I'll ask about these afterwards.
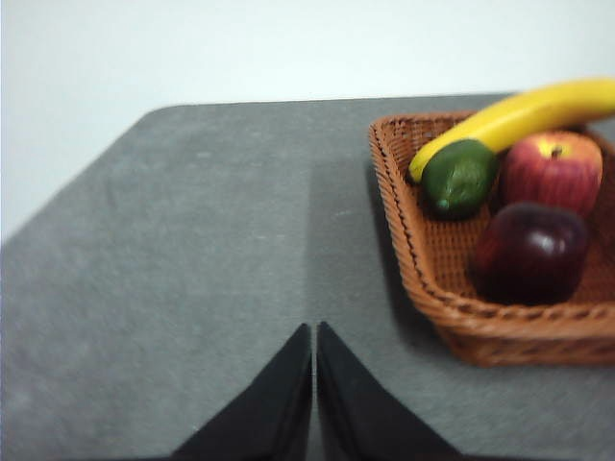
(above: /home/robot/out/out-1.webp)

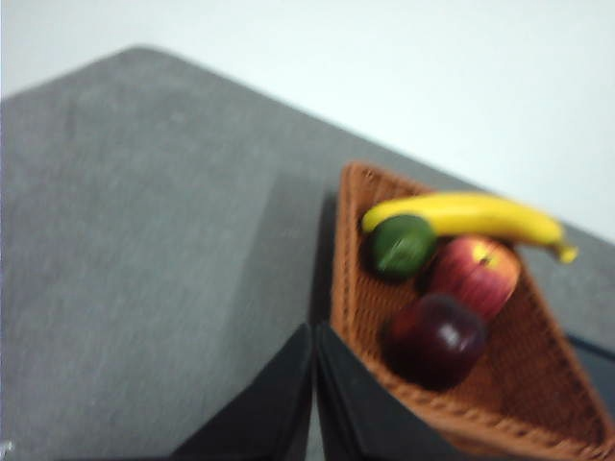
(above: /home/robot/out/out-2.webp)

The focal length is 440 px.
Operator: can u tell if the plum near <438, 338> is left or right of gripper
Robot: right
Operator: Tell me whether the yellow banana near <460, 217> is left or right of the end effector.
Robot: right
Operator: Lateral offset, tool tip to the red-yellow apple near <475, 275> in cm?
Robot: right 12.8 cm
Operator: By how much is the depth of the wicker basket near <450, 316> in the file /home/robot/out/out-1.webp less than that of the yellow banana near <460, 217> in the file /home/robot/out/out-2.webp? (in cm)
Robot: 22.7 cm
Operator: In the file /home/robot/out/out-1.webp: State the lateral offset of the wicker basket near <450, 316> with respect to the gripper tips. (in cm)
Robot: right 6.3 cm
